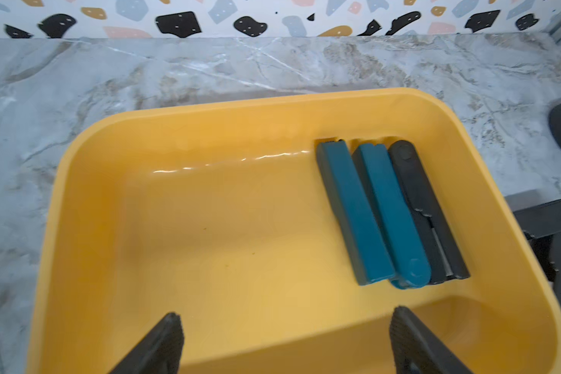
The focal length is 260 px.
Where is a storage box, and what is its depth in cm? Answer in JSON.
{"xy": [236, 111], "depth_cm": 22.4}
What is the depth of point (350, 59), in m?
0.36
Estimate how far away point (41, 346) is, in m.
0.15
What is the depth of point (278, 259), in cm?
24.0
